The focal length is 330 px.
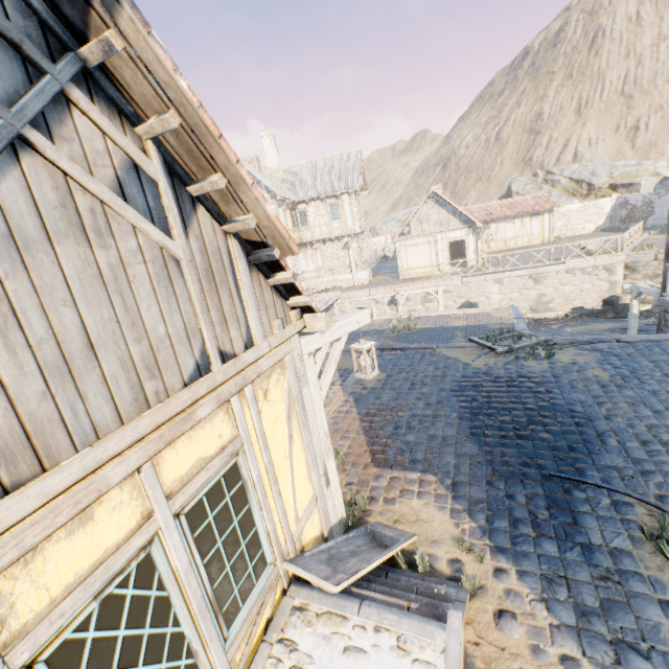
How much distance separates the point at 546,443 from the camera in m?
5.71

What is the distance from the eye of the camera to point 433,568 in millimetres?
4016

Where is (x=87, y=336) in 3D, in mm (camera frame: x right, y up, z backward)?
(-1348, -9, -1824)

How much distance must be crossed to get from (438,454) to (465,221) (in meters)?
21.9

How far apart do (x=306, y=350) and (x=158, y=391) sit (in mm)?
1948

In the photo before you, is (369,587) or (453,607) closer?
(453,607)

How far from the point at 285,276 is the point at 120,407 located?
72.1 inches

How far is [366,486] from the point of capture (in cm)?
549

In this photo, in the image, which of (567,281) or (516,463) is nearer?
(516,463)

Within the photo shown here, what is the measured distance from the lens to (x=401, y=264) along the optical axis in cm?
2573

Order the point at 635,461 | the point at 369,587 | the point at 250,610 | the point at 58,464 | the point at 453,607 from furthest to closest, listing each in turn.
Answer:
the point at 635,461, the point at 369,587, the point at 453,607, the point at 250,610, the point at 58,464

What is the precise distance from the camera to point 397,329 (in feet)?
44.5

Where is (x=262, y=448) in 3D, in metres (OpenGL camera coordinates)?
(-0.66, -1.06, -3.09)

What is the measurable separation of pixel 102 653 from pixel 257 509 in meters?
1.36

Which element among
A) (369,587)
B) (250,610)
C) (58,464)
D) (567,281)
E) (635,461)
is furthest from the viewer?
(567,281)

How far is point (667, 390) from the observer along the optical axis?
6543 mm

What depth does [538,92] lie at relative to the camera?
67250 millimetres

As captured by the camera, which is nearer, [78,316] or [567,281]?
[78,316]

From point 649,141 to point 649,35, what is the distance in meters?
26.9

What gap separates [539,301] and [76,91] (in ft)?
79.7

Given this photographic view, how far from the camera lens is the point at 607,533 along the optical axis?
4.04m

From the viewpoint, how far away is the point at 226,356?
280 cm

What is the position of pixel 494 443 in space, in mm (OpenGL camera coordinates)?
(2850, -1940, -5941)
